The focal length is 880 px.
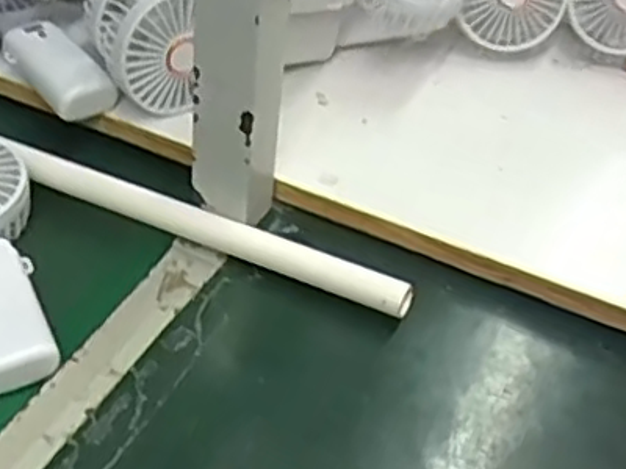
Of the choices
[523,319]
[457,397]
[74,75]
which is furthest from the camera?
[74,75]

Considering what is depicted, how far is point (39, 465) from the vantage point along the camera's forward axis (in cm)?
42.0

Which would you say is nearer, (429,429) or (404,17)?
(429,429)

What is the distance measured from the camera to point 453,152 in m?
0.602

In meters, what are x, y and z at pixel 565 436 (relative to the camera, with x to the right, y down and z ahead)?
(0.131, 0.105, 0.468)

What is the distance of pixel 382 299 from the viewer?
498 mm

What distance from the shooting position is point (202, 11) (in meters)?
0.447

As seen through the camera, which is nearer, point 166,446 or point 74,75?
point 166,446

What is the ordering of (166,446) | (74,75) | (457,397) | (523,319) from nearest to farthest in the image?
1. (166,446)
2. (457,397)
3. (523,319)
4. (74,75)

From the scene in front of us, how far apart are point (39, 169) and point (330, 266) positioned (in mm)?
199

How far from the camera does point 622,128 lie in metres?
0.661

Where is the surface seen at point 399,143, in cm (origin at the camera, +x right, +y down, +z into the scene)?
(6.0, -6.3, 60.8)

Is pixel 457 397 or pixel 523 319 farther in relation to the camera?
pixel 523 319

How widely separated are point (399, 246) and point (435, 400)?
111 mm

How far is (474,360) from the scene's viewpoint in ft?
1.626

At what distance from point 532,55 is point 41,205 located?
404 millimetres

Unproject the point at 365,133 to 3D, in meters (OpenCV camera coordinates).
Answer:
(0.036, -0.071, 0.614)

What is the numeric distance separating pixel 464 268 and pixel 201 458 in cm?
20.7

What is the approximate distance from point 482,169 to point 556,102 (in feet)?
0.394

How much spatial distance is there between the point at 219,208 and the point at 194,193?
1.9cm

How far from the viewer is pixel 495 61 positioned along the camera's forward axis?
0.706 metres

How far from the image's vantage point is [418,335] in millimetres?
501

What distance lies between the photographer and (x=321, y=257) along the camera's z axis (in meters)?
0.509
